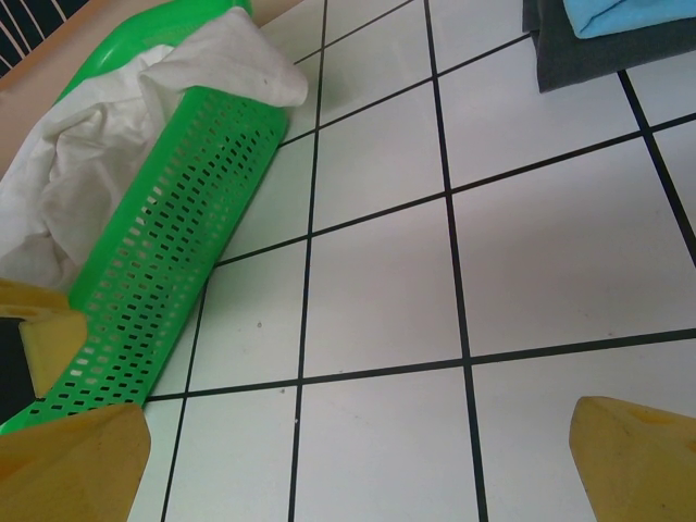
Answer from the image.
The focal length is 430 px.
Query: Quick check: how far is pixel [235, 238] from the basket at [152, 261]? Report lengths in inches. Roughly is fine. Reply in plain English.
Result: 3 inches or so.
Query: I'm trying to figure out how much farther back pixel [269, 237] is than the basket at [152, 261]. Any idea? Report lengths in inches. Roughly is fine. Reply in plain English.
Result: Something like 2 inches.
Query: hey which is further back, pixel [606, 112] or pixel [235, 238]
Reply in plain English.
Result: Pixel [235, 238] is further away.
